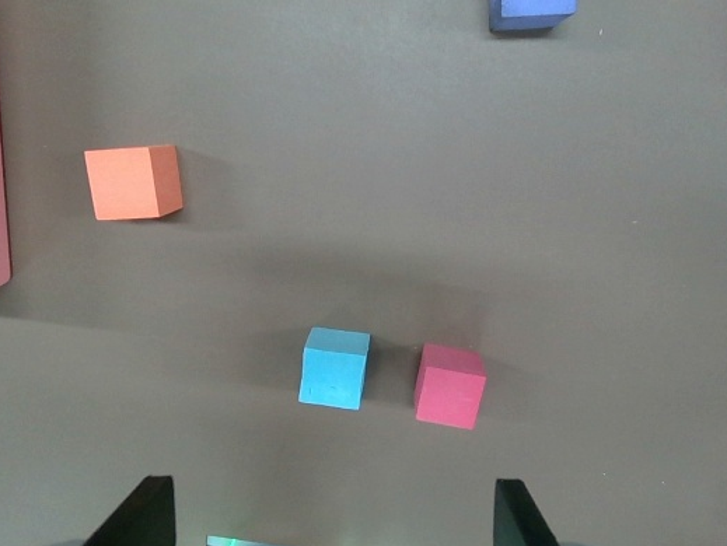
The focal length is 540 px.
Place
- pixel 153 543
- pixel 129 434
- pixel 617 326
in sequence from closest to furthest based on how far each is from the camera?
pixel 153 543 → pixel 617 326 → pixel 129 434

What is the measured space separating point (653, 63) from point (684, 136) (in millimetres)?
74

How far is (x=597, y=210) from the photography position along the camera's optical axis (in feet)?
1.73

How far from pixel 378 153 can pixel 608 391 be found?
1.157 ft

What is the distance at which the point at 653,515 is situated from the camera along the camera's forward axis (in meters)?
0.62

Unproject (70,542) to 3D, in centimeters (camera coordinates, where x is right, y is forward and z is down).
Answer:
(-37.0, 67.8, 34.1)

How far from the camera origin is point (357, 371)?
1.709 feet

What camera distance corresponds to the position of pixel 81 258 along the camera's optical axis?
1.887 ft

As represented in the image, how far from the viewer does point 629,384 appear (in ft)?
1.88

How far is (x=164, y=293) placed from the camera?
0.58 meters

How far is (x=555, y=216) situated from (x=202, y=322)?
1.255 ft

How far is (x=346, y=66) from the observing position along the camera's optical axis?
50.9 cm

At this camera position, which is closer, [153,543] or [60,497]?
[153,543]

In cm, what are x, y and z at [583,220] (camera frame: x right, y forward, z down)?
(21.7, 53.2, -5.2)

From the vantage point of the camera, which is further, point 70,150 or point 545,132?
point 70,150

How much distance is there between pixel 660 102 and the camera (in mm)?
499

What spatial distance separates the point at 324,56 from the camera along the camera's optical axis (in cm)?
50.8

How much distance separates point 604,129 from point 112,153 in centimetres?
44.9

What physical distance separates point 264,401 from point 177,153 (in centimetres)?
28.0

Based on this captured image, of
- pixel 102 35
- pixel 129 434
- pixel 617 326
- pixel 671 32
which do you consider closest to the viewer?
pixel 671 32

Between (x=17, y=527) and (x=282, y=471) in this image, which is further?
(x=17, y=527)

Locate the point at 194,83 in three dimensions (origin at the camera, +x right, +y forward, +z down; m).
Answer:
(-0.161, 0.521, -0.180)

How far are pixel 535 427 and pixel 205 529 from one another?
417mm
